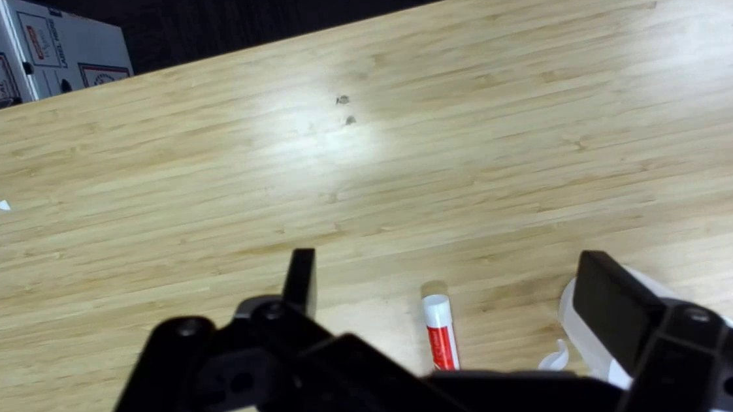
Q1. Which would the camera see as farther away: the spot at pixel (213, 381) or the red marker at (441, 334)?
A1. the red marker at (441, 334)

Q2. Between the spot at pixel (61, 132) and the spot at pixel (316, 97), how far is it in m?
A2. around 0.171 m

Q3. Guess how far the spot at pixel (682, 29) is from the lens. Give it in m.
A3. around 0.281 m

